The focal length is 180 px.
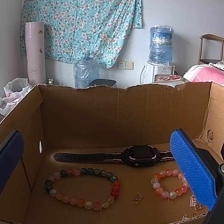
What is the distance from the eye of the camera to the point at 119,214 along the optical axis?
22.2 centimetres

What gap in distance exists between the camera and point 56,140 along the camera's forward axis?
0.346 meters

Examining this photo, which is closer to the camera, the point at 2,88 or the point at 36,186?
the point at 36,186

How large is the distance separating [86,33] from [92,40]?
0.376 feet

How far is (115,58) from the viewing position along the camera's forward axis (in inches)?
93.18

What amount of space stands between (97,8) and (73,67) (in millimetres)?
855

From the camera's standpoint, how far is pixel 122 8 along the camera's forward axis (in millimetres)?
2103

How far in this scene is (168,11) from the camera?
2.116 m

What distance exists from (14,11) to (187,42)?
2373mm

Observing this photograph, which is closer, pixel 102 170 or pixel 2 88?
pixel 102 170

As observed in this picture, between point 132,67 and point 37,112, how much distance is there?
89.69 inches

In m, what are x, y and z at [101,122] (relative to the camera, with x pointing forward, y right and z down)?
(0.343, -0.018, 0.020)

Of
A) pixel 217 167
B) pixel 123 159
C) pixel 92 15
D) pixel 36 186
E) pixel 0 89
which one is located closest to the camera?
pixel 217 167

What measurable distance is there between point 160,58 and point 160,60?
0.034m

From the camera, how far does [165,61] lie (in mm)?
2156

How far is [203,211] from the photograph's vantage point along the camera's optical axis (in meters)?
0.212

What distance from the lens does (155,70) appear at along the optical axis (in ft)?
7.012

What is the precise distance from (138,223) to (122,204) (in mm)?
41

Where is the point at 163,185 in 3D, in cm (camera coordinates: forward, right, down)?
(26.8, 8.2, 12.0)

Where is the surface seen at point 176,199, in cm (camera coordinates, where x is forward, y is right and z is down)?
(24.1, 9.7, 13.3)

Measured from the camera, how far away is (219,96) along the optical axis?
0.317 meters

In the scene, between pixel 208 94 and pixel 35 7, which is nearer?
pixel 208 94

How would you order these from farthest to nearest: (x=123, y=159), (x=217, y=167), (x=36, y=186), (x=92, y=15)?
1. (x=92, y=15)
2. (x=123, y=159)
3. (x=36, y=186)
4. (x=217, y=167)
